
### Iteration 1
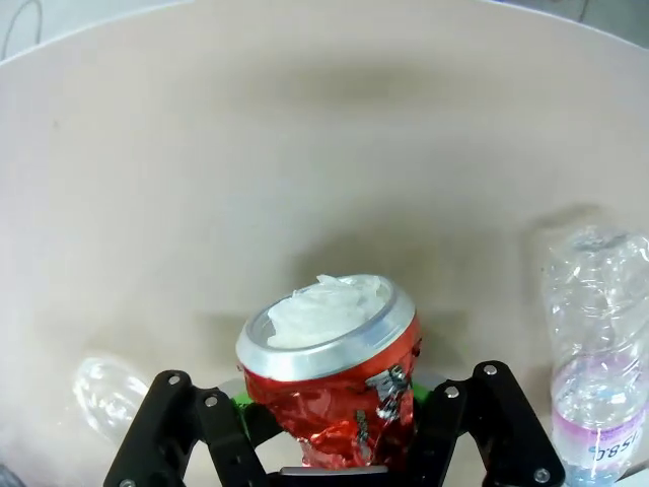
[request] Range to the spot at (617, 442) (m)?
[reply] Approx. 0.109 meters.
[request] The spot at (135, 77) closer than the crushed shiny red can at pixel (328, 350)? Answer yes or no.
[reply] No.

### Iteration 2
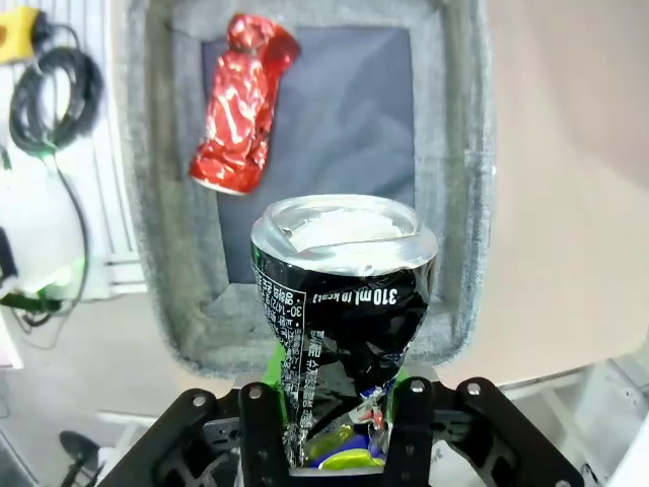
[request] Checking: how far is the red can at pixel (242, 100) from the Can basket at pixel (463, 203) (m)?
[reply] Approx. 0.166 meters.
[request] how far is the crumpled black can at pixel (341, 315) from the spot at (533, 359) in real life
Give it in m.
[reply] Approx. 0.355 meters.
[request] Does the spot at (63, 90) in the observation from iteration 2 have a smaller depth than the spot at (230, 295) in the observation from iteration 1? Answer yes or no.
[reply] No.
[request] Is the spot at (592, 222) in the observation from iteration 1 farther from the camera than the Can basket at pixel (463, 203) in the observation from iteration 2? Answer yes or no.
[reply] No.
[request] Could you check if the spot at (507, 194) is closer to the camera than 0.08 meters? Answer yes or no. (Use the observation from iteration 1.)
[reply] No.
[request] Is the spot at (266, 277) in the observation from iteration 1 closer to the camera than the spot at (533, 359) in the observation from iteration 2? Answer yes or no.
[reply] Yes.
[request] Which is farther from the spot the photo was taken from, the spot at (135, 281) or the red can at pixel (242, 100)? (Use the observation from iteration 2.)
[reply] The spot at (135, 281).
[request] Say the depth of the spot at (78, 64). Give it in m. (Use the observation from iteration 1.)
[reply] Approx. 0.138 meters.
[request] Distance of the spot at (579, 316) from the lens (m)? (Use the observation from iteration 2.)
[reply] Approx. 0.334 meters.
